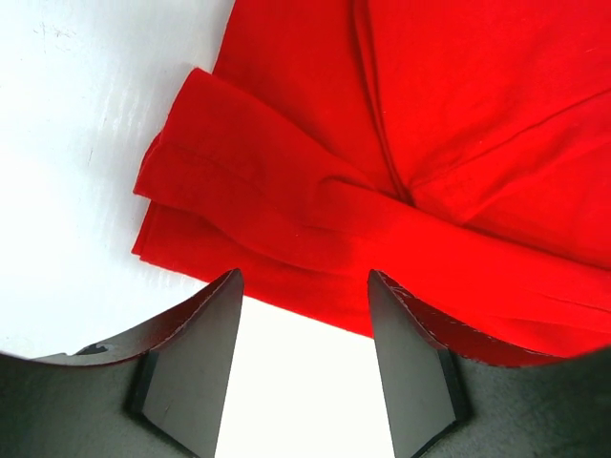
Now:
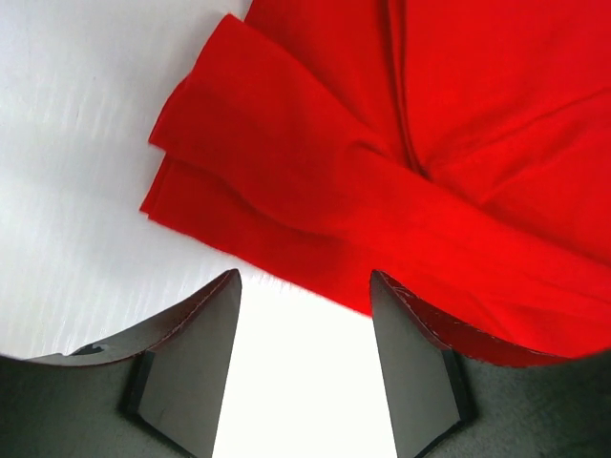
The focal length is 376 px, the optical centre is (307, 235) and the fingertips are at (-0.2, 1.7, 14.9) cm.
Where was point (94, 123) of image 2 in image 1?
[86, 177]
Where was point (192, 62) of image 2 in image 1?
[165, 117]
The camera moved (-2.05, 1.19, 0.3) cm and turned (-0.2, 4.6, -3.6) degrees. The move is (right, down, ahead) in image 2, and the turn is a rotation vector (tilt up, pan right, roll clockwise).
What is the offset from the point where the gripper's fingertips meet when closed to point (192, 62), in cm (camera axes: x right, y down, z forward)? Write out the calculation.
Same point in image 1: (165, 117)
Lens distortion: small
Without the rotation = (165, 117) rotated by (0.2, -4.6, 3.6) degrees = (137, 102)
Disparity in x = 137 - 192 = -55 px
Pixels from centre = 137 - 307 = -170 px
Depth = (focal length * move right - pixels from centre * move ahead) / disparity = (376 * (-2.05) - (-170) * 0.3) / (-55) = (-770.8 - (-51)) / (-55) = -719.8 / (-55) = 13.1 cm
Right of the camera = (x - centre x) * depth / focal length = (192 - 307) * 13.1 / 376 = -4.0 cm
Down from the camera = (y - centre y) * depth / focal length = (62 - 235) * 13.1 / 376 = -6.0 cm
Offset = (right, down, depth) - fingertips = (-4.0, -6.0, 13.1) - (-0.2, 1.7, 14.9) = (-3.8, -7.7, -1.8) cm
Between the fingers? no
